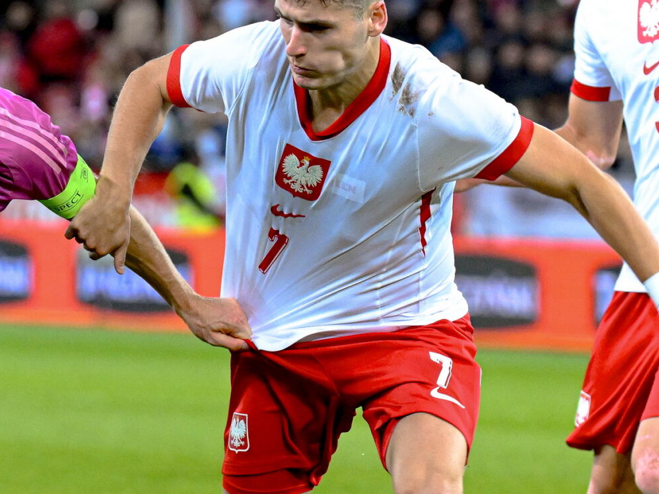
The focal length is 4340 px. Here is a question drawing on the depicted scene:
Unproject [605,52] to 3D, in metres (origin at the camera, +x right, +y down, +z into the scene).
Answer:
(0.76, -0.54, 12.04)

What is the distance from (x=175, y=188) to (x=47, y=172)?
35.8 metres

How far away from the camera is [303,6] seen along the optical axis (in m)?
10.0

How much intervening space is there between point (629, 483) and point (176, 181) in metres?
35.0

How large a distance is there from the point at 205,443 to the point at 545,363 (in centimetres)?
1304

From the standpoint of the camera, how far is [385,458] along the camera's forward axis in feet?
35.4

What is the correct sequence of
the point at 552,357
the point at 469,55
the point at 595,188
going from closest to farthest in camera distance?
1. the point at 595,188
2. the point at 552,357
3. the point at 469,55

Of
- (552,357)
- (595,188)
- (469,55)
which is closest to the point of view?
(595,188)

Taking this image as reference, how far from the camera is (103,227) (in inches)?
417

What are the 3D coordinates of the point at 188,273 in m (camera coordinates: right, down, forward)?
(-1.45, 0.27, 44.57)

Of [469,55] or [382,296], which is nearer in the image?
[382,296]

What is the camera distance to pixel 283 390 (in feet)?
36.1

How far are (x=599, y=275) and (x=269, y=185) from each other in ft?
99.9

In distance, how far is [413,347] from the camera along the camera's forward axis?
1089 cm

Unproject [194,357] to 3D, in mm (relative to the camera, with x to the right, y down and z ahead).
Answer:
(-1239, 1010, 39752)

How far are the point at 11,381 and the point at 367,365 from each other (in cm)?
2287

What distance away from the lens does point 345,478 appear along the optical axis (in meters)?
24.2

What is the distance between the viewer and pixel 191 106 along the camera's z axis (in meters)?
11.2

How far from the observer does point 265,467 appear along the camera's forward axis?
10.9 m

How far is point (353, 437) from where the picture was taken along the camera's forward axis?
1137 inches

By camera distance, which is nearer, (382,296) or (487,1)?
(382,296)

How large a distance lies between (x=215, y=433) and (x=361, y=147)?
17310 millimetres
